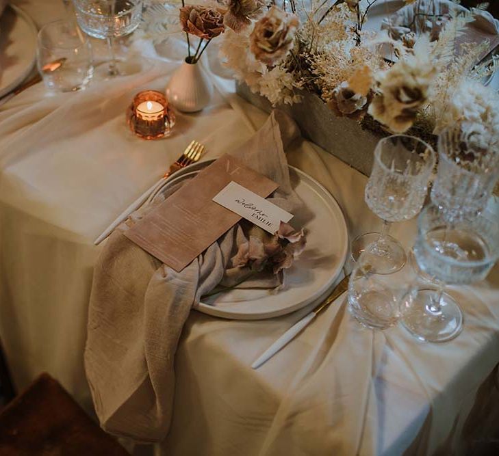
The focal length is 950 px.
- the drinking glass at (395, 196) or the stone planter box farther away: stone planter box
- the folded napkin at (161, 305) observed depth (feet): 3.8
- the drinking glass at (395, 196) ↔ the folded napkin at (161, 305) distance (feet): 1.0
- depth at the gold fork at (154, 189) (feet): 4.3
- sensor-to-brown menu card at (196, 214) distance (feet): 4.1
